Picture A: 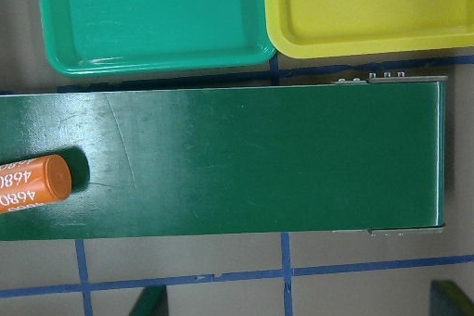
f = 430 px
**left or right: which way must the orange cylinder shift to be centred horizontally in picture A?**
right

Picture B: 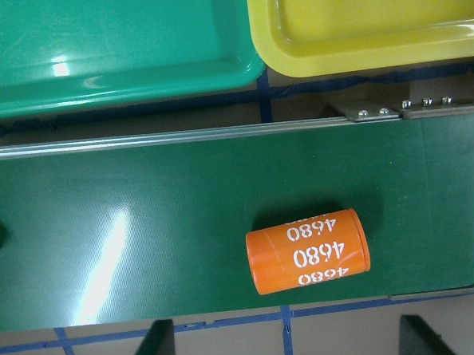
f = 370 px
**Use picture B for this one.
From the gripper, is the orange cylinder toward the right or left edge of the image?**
right

